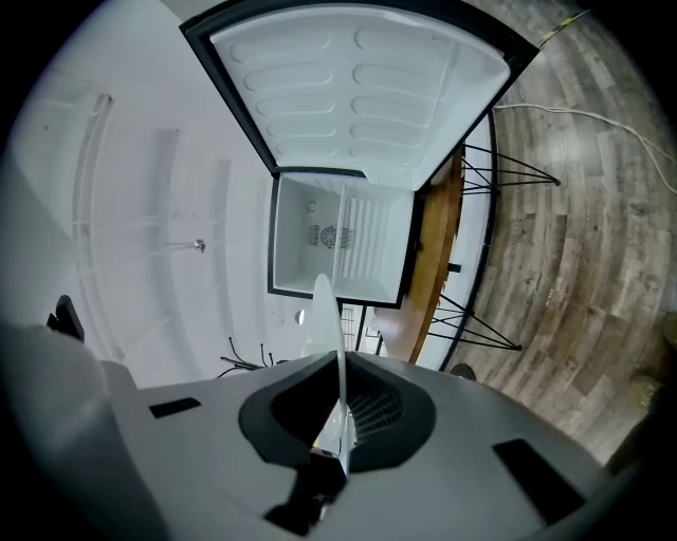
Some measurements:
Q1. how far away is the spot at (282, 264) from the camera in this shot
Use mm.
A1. ~624 mm

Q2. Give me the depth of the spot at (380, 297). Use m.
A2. ~0.709 m

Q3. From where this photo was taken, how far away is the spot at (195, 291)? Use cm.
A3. ~258.1 cm

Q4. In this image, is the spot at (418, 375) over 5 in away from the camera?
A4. No

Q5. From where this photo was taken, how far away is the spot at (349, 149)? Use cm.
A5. ~42.2 cm

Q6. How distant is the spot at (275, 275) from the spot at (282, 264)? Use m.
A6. ~0.059 m

